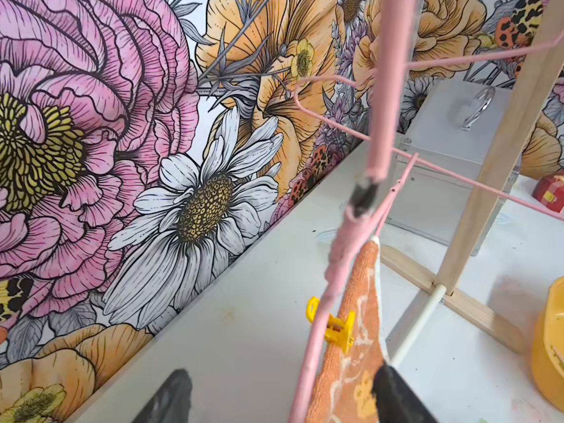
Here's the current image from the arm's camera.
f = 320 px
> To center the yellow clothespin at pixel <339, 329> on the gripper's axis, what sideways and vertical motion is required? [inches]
Shift 1.3 inches right and 2.5 inches down.
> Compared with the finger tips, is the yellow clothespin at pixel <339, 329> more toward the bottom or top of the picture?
The yellow clothespin at pixel <339, 329> is closer to the top edge than the finger tips.
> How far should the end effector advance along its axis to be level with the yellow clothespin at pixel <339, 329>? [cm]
About 8.0 centimetres, forward only.
